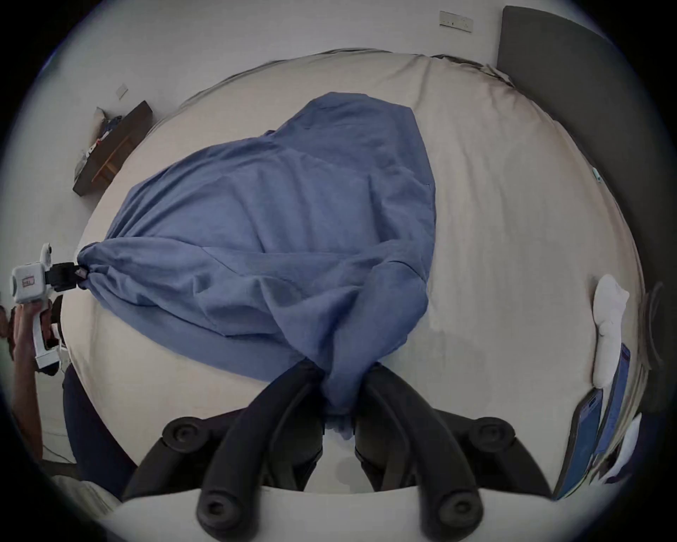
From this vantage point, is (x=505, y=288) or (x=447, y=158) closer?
(x=505, y=288)

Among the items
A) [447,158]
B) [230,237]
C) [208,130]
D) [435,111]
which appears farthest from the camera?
[208,130]

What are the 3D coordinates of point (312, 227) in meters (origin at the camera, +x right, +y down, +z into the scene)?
(-0.022, -0.037, 0.165)

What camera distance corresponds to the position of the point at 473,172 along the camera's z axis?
184mm

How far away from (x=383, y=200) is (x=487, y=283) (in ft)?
0.38

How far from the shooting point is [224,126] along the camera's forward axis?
317 millimetres

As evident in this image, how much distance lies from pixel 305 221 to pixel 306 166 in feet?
0.24

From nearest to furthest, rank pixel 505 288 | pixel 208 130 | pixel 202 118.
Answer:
pixel 505 288 < pixel 208 130 < pixel 202 118

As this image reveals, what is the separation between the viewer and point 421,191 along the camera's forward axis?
0.559ft

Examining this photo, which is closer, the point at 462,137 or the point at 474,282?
the point at 474,282

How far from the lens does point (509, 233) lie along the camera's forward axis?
152mm

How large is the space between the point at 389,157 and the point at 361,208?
7.9 centimetres

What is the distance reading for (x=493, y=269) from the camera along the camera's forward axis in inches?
5.64

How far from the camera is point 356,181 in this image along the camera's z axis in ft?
0.59

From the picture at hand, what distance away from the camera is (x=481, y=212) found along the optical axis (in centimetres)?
16.4

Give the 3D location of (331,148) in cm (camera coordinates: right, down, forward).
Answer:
(-0.8, -13.9, 19.9)

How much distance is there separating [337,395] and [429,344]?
0.270 ft

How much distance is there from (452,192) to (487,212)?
43 millimetres

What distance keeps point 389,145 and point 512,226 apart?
161mm

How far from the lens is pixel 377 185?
0.572 ft

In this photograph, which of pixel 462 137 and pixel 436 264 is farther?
pixel 462 137

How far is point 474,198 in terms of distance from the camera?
0.17m

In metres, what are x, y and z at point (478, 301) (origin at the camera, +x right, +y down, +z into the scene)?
(0.114, 0.024, 0.137)
